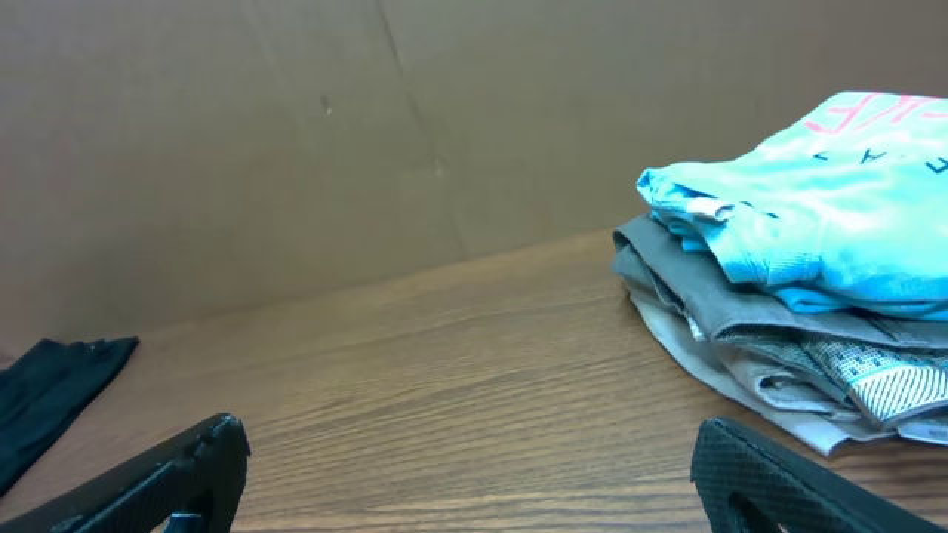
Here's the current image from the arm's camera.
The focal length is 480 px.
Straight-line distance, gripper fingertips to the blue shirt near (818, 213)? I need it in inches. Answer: Straight-line range from the fingertips to the blue shirt: 10.5 inches.
